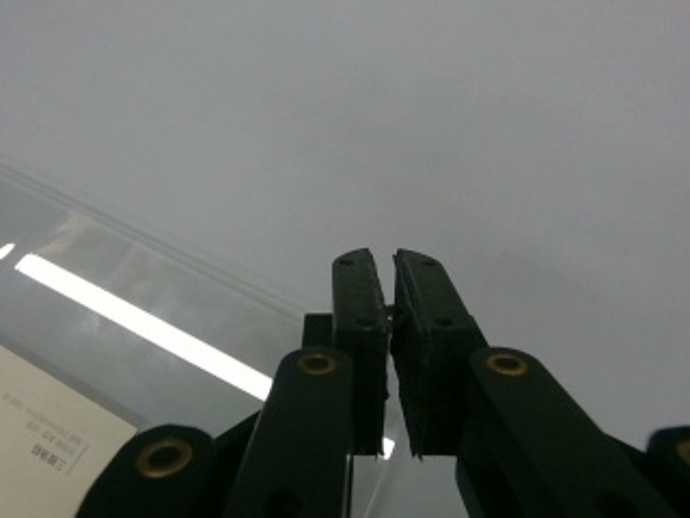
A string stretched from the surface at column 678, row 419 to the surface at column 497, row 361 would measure 12.2 cm.
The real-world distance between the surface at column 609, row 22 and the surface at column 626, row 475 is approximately 24.2 cm.
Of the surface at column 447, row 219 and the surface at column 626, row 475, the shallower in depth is the surface at column 626, row 475.
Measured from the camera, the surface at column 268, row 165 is 18.1 cm away.
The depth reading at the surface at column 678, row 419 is 15.2 cm.
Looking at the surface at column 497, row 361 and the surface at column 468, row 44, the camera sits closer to the surface at column 497, row 361.
